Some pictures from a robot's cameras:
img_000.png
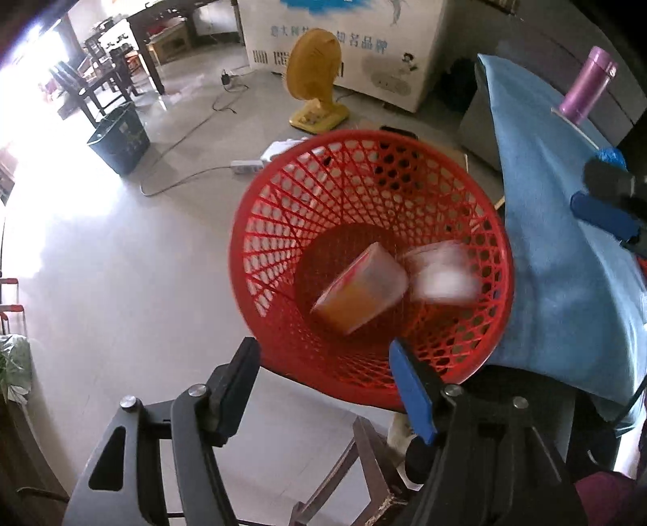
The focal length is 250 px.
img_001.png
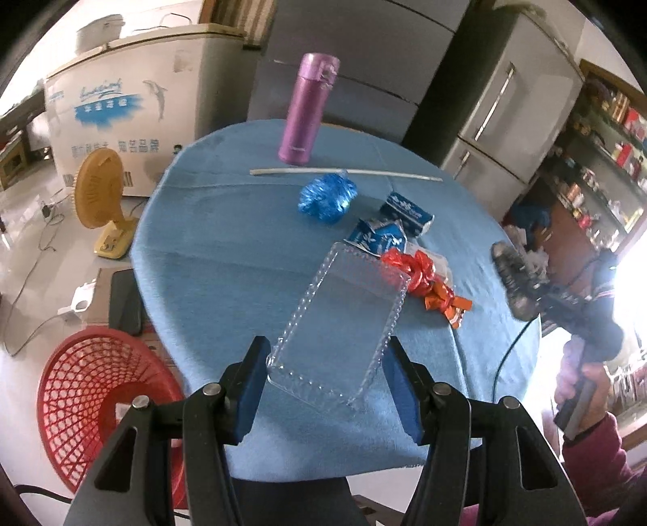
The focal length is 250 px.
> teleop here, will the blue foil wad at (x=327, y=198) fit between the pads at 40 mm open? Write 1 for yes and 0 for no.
0
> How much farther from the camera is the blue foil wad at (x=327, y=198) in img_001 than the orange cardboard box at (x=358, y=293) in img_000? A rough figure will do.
111 mm
